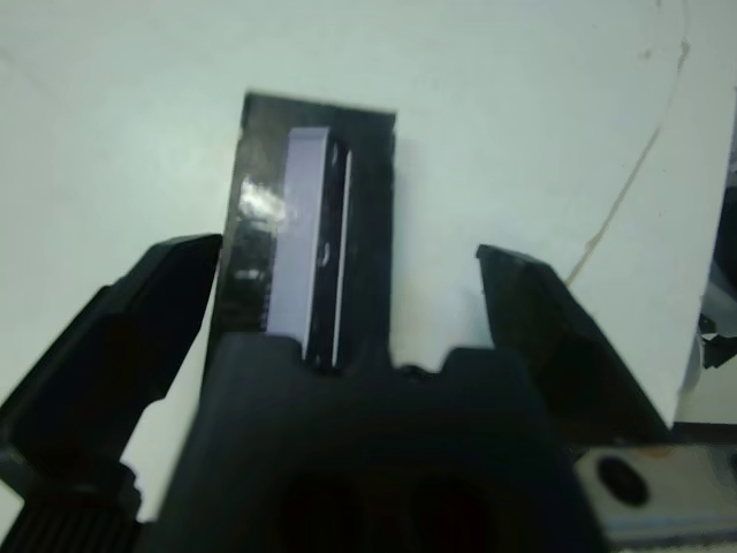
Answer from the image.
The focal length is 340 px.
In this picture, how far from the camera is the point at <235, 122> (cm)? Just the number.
14.7
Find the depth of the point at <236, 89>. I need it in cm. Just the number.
15.1
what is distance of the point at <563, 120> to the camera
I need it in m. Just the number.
0.167
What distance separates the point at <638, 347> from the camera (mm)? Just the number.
147
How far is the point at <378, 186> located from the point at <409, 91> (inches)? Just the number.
2.8
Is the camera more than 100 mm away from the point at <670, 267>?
Yes.
